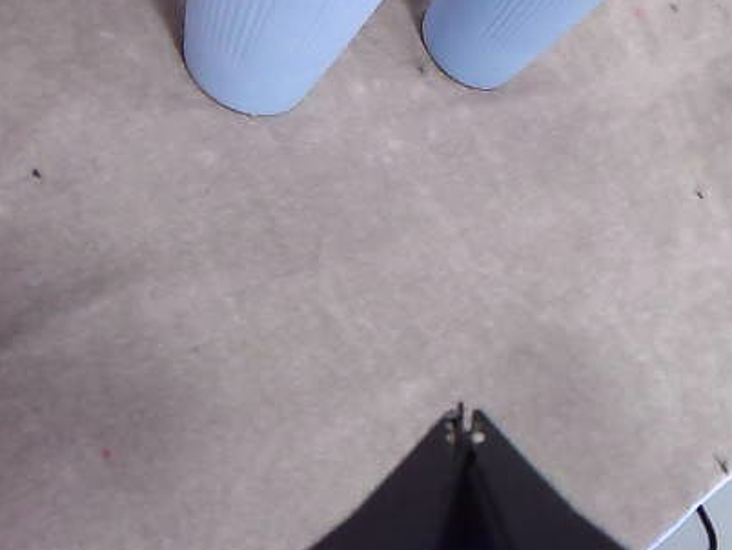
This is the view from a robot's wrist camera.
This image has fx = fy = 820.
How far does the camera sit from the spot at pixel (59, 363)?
Approx. 303 millimetres.
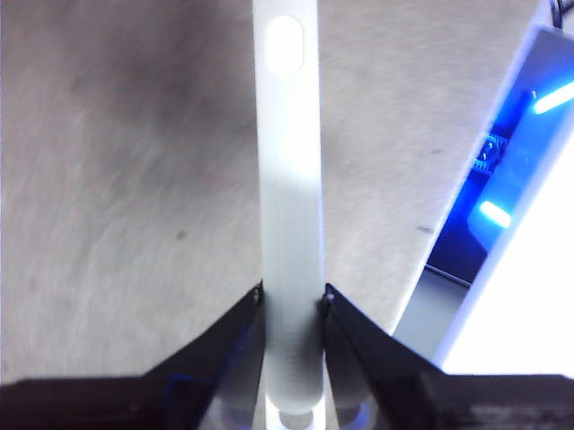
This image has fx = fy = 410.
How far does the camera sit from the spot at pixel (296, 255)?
Approx. 114 millimetres.
